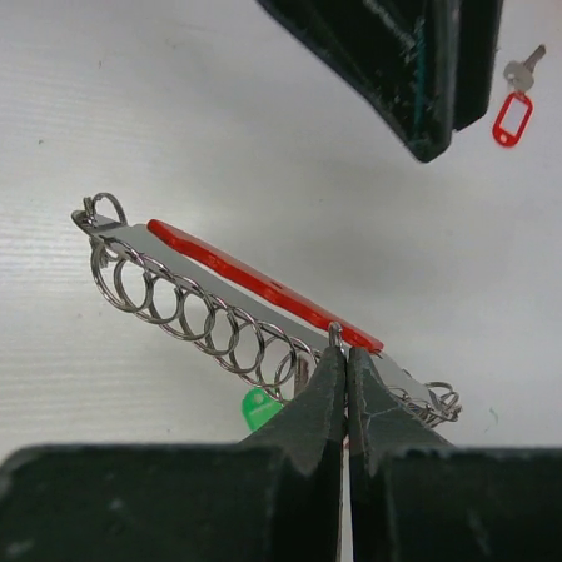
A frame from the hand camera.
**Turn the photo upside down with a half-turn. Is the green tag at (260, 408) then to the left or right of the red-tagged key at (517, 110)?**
right

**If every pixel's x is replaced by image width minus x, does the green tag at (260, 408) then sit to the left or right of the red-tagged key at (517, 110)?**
right

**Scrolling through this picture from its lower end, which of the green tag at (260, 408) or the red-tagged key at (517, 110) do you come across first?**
the green tag

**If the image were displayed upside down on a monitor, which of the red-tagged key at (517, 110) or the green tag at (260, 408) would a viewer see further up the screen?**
the green tag

